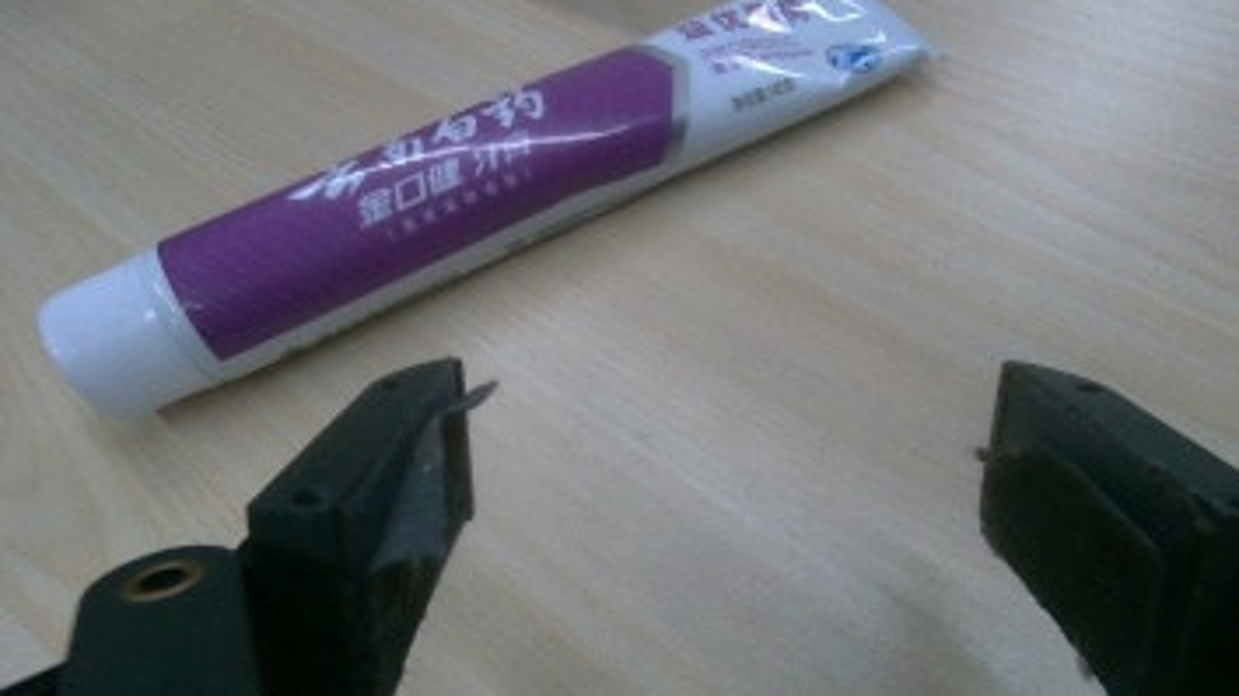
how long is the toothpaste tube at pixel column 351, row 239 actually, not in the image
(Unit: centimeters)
~19cm
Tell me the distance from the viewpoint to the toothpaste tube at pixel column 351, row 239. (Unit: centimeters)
~15cm
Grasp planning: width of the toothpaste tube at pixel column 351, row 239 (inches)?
~1in
